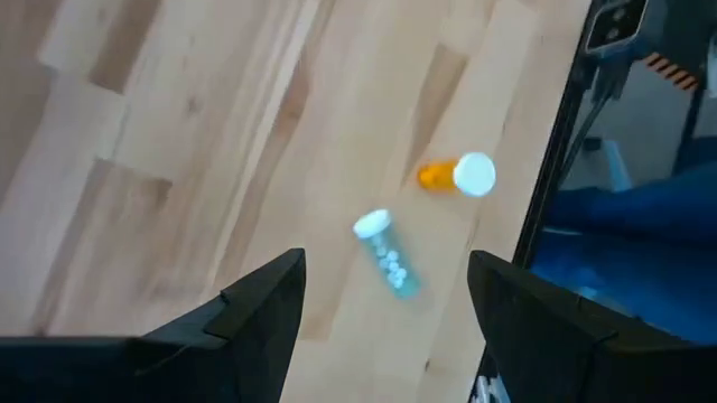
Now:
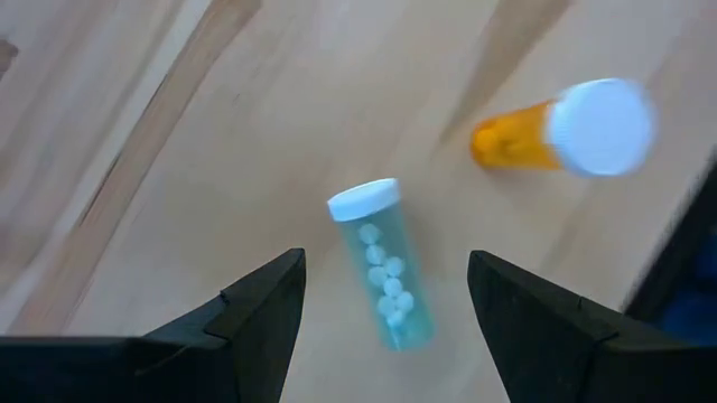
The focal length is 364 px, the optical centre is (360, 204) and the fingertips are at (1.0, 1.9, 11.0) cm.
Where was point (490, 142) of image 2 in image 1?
[428, 178]
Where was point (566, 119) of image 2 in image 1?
[460, 174]
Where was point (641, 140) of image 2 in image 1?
[493, 178]
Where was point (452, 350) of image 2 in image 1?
[432, 298]
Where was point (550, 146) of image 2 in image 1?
[457, 186]
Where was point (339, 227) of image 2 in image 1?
[359, 239]
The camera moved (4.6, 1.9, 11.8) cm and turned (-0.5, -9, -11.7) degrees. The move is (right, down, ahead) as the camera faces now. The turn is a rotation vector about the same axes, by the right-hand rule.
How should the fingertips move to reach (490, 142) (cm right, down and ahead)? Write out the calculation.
Match in image 1: (428, 178)
Lens distortion: small
With the camera's turn undone = (428, 178) rotated by (0.5, 9, 11.7) degrees = (494, 195)
Shift in y = 195 − 142 = 53 px
Pixels from centre = 195 − 204 = -9 px
Depth = (focal length × move down − pixels from centre × move ahead) / shift = (364 × 1.9 − (-9) × 11.8) / 53 = (691.6 − (-106.2)) / 53 = 797.8 / 53 = 15.1 cm
Right of the camera = (x − centre x) × depth / focal length = (490 − 360) × 15.1 / 364 = 5.4 cm
Down from the camera = (y − centre y) × depth / focal length = (142 − 204) × 15.1 / 364 = -2.6 cm
Offset = (right, down, depth) − fingertips = (5.4, -2.6, 15.1) − (1.0, 1.9, 11.0) = (4.4, -4.5, 4.1) cm
Would closing now pinch that exact spot? no
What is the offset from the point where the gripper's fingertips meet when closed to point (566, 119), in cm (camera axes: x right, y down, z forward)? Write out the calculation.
Match in image 1: (460, 174)
Lens distortion: small
With the camera's turn undone = (460, 174) rotated by (0.5, 9, 11.7) degrees = (529, 197)
Shift in y = 197 − 119 = 78 px
Pixels from centre = 197 − 204 = -7 px
Depth = (focal length × move down − pixels from centre × move ahead) / shift = (364 × 1.9 − (-7) × 11.8) / 78 = (691.6 − (-82.6)) / 78 = 774.2 / 78 = 9.9 cm
Right of the camera = (x − centre x) × depth / focal length = (566 − 360) × 9.9 / 364 = 5.6 cm
Down from the camera = (y − centre y) × depth / focal length = (119 − 204) × 9.9 / 364 = -2.3 cm
Offset = (right, down, depth) − fingertips = (5.6, -2.3, 9.9) − (1.0, 1.9, 11.0) = (4.6, -4.2, -1.1) cm
Would closing now pinch that exact spot? no
